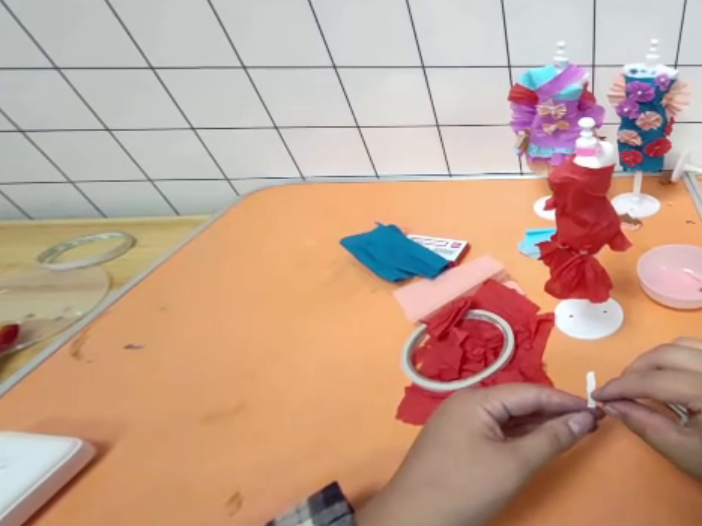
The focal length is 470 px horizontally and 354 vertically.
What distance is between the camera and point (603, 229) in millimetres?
279

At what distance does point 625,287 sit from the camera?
1.352 feet

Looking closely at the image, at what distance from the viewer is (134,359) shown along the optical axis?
1.776 ft

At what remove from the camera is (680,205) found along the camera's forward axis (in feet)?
1.593

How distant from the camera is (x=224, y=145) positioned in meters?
0.735

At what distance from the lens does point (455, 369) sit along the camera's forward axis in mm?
399

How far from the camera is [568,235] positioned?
292 millimetres

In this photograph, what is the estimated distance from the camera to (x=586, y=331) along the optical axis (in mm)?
394

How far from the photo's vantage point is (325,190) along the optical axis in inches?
26.65

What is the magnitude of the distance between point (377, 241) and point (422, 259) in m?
0.059

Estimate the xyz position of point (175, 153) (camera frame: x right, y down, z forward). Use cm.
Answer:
(-21.0, -19.2, 76.0)

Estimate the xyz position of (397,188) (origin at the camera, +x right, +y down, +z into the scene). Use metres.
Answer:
(0.048, -0.121, 0.648)

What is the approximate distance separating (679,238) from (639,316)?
15.1 centimetres

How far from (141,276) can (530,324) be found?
40.3cm

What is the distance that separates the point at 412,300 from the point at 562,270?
0.655 feet

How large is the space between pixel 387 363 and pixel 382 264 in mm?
136

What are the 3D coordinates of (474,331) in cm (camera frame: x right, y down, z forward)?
(9.7, 8.2, 42.9)

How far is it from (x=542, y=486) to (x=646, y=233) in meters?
0.320
